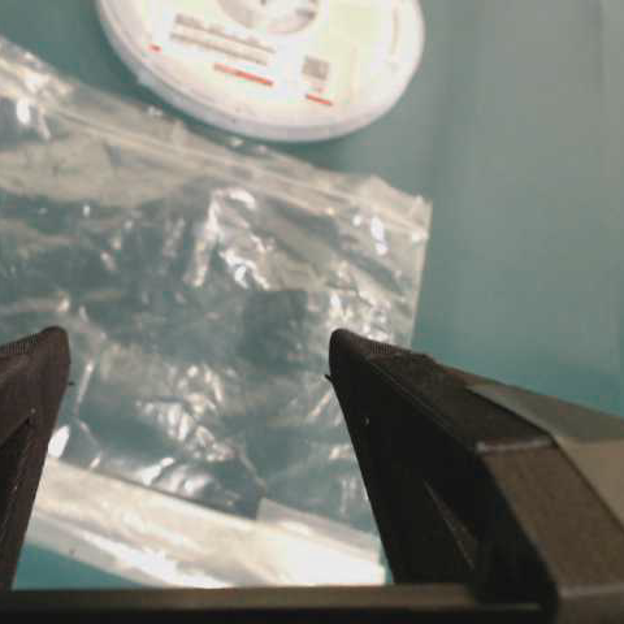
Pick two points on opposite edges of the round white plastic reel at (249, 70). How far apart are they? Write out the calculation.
Actual span ≈ 15.1 cm
Edges: (133, 70), (415, 70)
Span in the image = 415 − 133 = 282 px
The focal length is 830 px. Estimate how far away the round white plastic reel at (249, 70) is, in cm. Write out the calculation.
Depth = focal length × actual span / span in the image = 830 × 15.1 / 282 = 44.4 cm
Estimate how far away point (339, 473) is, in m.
0.333
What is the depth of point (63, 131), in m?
0.380
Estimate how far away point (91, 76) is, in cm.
40.1
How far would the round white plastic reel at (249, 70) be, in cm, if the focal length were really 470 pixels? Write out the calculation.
Depth = focal length × actual span / span in the image = 470 × 15.1 / 282 = 25.2 cm
